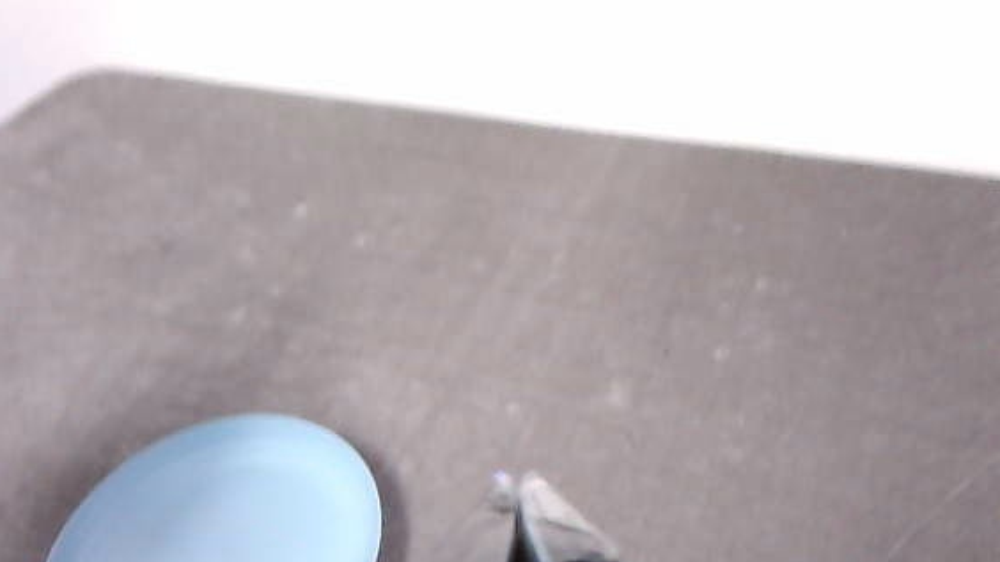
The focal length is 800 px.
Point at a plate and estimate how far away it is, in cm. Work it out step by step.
Location: (227, 543)
Edge pixels: (49, 556), (381, 523)
Apparent span = √((381 - 49)² + (556 - 523)²) = 334 px
Physical span ≈ 19.3 cm
Depth = focal length · physical span / apparent span = 800 · 19.3 / 334 = 46.2 cm
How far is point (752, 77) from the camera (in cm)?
71.8
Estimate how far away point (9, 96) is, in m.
0.92
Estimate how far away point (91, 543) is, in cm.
48.6
